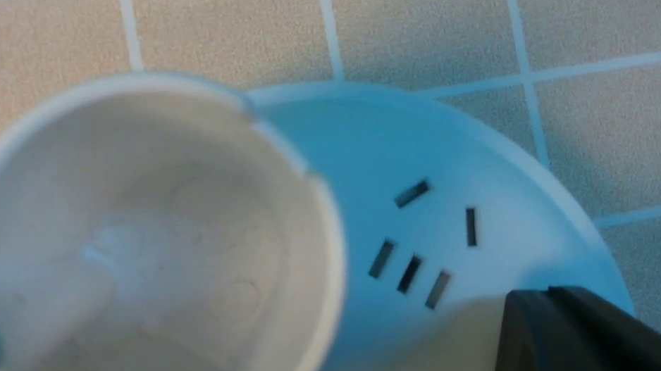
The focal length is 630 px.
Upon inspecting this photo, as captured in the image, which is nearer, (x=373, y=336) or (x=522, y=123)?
(x=373, y=336)

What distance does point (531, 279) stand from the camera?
12.5 cm

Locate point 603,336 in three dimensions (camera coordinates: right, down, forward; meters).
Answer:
(0.042, 0.024, 0.101)

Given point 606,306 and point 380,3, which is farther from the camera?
point 380,3

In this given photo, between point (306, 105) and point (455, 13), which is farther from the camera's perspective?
point (455, 13)

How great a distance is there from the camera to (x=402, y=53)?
15.5cm

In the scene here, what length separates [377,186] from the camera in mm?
122

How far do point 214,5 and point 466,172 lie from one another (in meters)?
0.071

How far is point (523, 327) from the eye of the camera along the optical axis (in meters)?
0.106

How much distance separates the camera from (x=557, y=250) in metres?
0.127

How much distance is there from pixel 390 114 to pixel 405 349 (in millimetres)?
45

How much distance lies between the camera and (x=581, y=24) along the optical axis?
0.162 metres

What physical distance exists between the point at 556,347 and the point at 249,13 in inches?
3.87

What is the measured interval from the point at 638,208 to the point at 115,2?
0.448 feet

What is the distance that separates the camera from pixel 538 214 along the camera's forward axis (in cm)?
12.7

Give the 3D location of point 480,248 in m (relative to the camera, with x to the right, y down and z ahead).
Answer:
(0.029, 0.012, 0.124)

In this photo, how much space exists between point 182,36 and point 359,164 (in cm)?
5.6

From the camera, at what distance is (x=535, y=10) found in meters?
0.160

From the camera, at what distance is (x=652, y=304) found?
16.3 centimetres

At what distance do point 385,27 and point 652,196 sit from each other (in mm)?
80

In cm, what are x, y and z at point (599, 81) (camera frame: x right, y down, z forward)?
(6.7, -2.6, 16.2)
